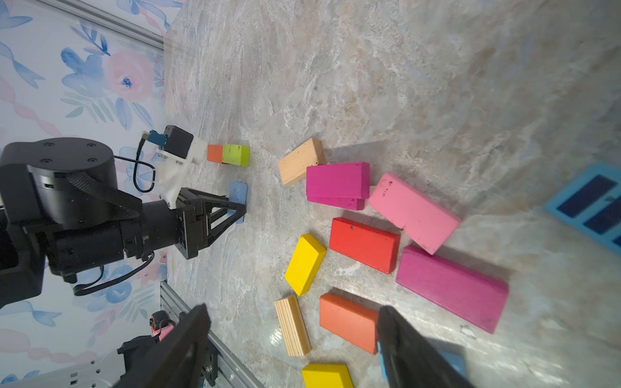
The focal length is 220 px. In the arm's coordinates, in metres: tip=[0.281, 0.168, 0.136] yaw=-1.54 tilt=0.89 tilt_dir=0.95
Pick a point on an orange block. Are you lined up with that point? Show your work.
Orange block: at (346, 318)
Where the gripper would land if lowered straight down: (396, 265)
Gap right in the picture: about -0.048 m
Gap up in the picture: about -0.057 m
Picture right, in the arm's axes = (cos(yaw), sin(yaw)) = (cos(-1.54), sin(-1.54)) = (0.031, -1.000)
Picture up, in the arm's axes = (-sin(yaw), cos(yaw)) = (1.000, 0.031)
Move = gap right * picture right + gap up * picture up = -0.048 * (0.031, -1.000) + (-0.057) * (1.000, 0.031) = (-0.058, 0.046) m
Goal = tip + move = (0.281, 0.168) + (-0.058, 0.046) = (0.223, 0.214) m
Distance to move = sqrt((-0.058)^2 + 0.046^2) = 0.074 m
Lined up (within 0.02 m)? 0.074 >= 0.02, so no
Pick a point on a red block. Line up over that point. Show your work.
Red block: at (367, 244)
Where the gripper would land if lowered straight down: (396, 265)
Gap right in the picture: about -0.024 m
Gap up in the picture: about 0.012 m
Picture right, in the arm's axes = (cos(yaw), sin(yaw)) = (cos(-1.54), sin(-1.54)) = (0.031, -1.000)
Picture up, in the arm's axes = (-sin(yaw), cos(yaw)) = (1.000, 0.031)
Move = gap right * picture right + gap up * picture up = -0.024 * (0.031, -1.000) + 0.012 * (1.000, 0.031) = (0.011, 0.024) m
Goal = tip + move = (0.281, 0.168) + (0.011, 0.024) = (0.292, 0.192) m
Distance to move = sqrt(0.011^2 + 0.024^2) = 0.026 m
Already lined up (within 0.02 m)? 0.026 >= 0.02, so no
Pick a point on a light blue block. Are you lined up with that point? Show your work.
Light blue block: at (238, 191)
Where the gripper would land if lowered straight down: (396, 265)
Gap right in the picture: about -0.246 m
Gap up in the picture: about 0.061 m
Picture right, in the arm's axes = (cos(yaw), sin(yaw)) = (cos(-1.54), sin(-1.54)) = (0.031, -1.000)
Picture up, in the arm's axes = (-sin(yaw), cos(yaw)) = (1.000, 0.031)
Move = gap right * picture right + gap up * picture up = -0.246 * (0.031, -1.000) + 0.061 * (1.000, 0.031) = (0.053, 0.248) m
Goal = tip + move = (0.281, 0.168) + (0.053, 0.248) = (0.334, 0.416) m
Distance to move = sqrt(0.053^2 + 0.248^2) = 0.254 m
Lined up (within 0.02 m)? 0.254 >= 0.02, so no
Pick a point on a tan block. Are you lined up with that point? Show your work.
Tan block: at (307, 155)
Where the gripper would land if lowered straight down: (396, 265)
Gap right in the picture: about -0.093 m
Gap up in the picture: about 0.095 m
Picture right, in the arm's axes = (cos(yaw), sin(yaw)) = (cos(-1.54), sin(-1.54)) = (0.031, -1.000)
Picture up, in the arm's axes = (-sin(yaw), cos(yaw)) = (1.000, 0.031)
Move = gap right * picture right + gap up * picture up = -0.093 * (0.031, -1.000) + 0.095 * (1.000, 0.031) = (0.092, 0.096) m
Goal = tip + move = (0.281, 0.168) + (0.092, 0.096) = (0.373, 0.264) m
Distance to move = sqrt(0.092^2 + 0.096^2) = 0.133 m
Lined up (within 0.02 m)? 0.133 >= 0.02, so no
